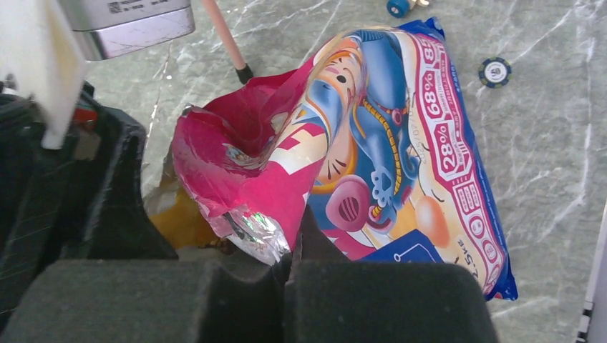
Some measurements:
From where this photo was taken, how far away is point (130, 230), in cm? Around 15.5 centimeters
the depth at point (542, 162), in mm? Around 389 millimeters
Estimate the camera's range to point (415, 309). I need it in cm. Around 3.0 centimeters
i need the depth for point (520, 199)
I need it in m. Around 0.390 meters
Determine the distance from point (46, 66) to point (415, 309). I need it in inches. Around 4.8 inches
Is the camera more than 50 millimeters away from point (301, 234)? Yes
